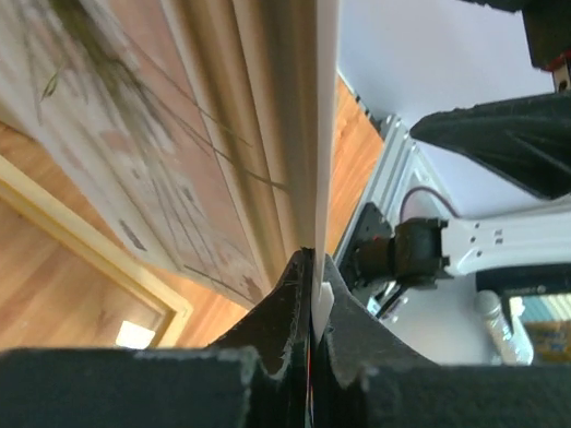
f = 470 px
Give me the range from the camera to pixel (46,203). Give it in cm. 38.6 cm
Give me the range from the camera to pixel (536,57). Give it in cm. 23.7 cm
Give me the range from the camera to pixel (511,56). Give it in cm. 69.0 cm
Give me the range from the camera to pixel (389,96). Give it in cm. 83.2 cm
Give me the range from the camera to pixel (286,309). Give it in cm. 9.5 cm
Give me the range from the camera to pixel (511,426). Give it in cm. 3.1 cm
